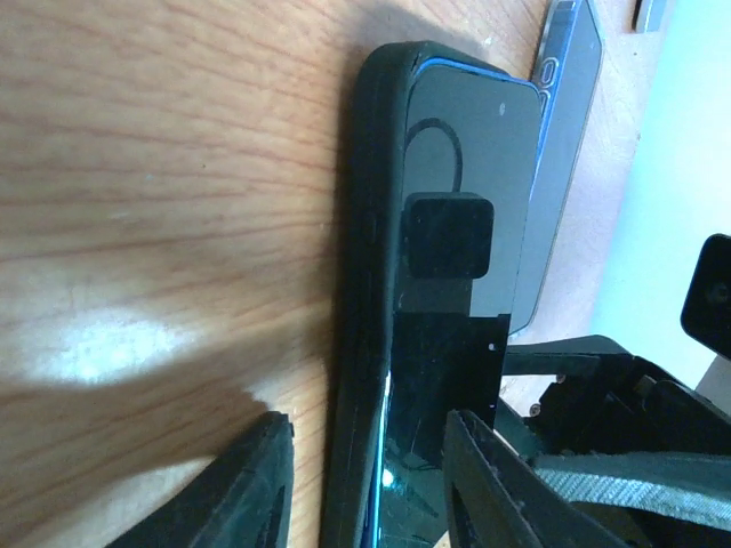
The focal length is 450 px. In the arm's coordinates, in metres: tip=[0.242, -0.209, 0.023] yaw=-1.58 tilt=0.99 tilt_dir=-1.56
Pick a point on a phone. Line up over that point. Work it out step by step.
Phone: pixel (446, 126)
Where the gripper would land: (304, 408)
Offset right in the image ≈ 0.033 m
Offset up in the image ≈ 0.060 m
Image right, in the arm's axes = (cos(yaw), sin(yaw)) = (cos(-1.58), sin(-1.58)) = (-0.009, -1.000)
Image up, in the arm's axes = (-sin(yaw), cos(yaw)) = (1.000, -0.009)
Move = offset right × image right + offset up × image up = 0.033 × (-0.009, -1.000) + 0.060 × (1.000, -0.009) = (0.060, -0.034) m
Goal = tip + move = (0.242, -0.209) + (0.060, -0.034) = (0.302, -0.243) m
Distance to move = √(0.060² + (-0.034)²) = 0.069 m
Already lined up (within 0.02 m)? 0.069 ≥ 0.02, so no
